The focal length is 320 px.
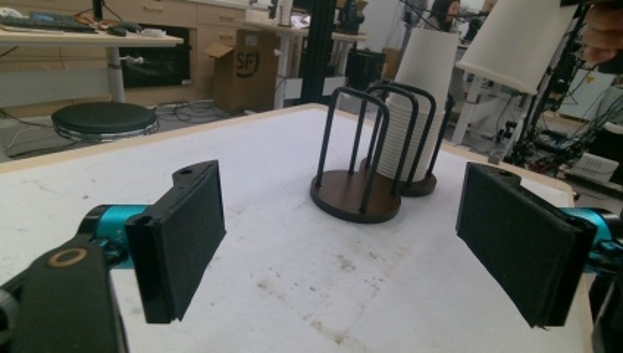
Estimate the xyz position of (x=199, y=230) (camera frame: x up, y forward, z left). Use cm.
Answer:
(-1.4, 8.3, 2.9)

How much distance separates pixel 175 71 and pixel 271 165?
2677mm

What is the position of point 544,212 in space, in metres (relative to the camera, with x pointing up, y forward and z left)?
(-0.008, 0.070, -0.051)

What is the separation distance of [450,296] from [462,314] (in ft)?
0.06

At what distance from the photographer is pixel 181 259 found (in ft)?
0.24

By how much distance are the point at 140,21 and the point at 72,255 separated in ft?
9.34

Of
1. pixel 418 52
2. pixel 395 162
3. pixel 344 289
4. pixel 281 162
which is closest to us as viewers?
pixel 344 289

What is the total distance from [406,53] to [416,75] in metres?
0.04

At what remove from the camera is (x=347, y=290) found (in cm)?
25.1

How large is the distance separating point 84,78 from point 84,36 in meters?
0.51

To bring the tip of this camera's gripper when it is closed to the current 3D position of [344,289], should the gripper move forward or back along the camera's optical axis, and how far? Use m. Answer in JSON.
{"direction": "forward", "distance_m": 0.140}

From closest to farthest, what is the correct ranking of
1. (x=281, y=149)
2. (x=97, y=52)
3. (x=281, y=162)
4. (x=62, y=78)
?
(x=281, y=162)
(x=281, y=149)
(x=62, y=78)
(x=97, y=52)

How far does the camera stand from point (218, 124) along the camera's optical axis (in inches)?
21.84

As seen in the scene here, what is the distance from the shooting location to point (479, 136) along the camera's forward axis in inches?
124.72

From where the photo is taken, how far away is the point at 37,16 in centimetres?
134.0

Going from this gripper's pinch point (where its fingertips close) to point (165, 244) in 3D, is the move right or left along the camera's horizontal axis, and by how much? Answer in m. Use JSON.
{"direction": "left", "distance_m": 0.040}

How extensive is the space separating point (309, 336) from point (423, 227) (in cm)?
19.4

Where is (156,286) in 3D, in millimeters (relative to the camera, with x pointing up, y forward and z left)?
(-23, 68, 33)

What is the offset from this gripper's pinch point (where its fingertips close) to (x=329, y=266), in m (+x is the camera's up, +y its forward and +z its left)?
(-0.070, 0.160, -0.006)

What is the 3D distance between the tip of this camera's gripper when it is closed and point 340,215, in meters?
0.23

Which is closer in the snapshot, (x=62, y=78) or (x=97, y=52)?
(x=62, y=78)

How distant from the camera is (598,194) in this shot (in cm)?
231.5

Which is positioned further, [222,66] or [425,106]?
[222,66]

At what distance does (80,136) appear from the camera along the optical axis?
1012 millimetres

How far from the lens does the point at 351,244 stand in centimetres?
30.4

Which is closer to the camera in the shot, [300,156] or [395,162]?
[395,162]

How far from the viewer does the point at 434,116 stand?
0.37 metres
